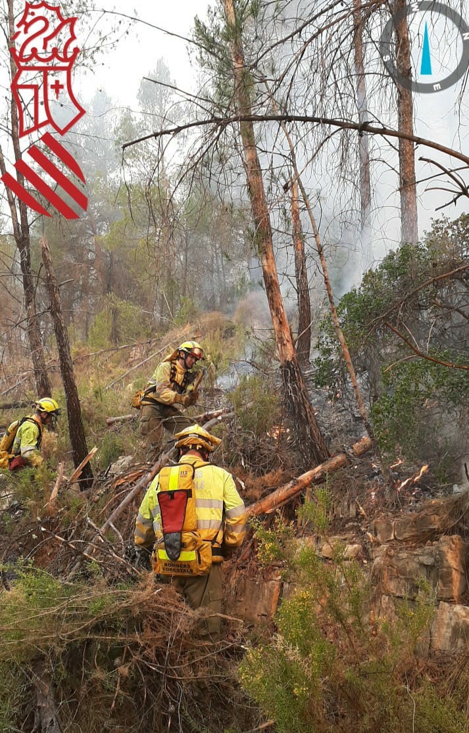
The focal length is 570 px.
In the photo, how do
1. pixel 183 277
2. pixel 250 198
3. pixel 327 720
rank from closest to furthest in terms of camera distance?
pixel 327 720 → pixel 250 198 → pixel 183 277

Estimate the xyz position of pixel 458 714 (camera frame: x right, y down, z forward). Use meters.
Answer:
(0.96, 1.49, 2.41)

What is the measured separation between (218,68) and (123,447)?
5.36 m

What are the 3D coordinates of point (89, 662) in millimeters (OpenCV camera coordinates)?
(-1023, 2098, 3996)

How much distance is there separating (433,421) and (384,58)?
3603mm

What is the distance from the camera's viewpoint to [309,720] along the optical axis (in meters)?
2.55

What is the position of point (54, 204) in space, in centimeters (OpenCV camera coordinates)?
(-325, -292, 1019)

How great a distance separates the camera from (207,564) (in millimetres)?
4238

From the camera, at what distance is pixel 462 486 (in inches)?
215

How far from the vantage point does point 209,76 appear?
6594 millimetres

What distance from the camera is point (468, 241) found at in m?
6.33

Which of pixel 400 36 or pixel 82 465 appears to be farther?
pixel 82 465

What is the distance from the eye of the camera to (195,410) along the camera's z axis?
27.9 ft

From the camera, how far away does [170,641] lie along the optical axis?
399 cm

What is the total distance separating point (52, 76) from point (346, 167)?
8523mm

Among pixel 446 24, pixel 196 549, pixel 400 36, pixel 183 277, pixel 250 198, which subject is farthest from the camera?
pixel 183 277

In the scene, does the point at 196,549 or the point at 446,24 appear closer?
the point at 446,24

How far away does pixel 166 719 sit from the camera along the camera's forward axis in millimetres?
4043

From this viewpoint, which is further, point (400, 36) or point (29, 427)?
point (29, 427)

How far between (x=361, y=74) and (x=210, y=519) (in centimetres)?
326

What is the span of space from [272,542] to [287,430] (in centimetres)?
426

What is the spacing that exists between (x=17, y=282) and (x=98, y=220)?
401 centimetres

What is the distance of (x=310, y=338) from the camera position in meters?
10.3
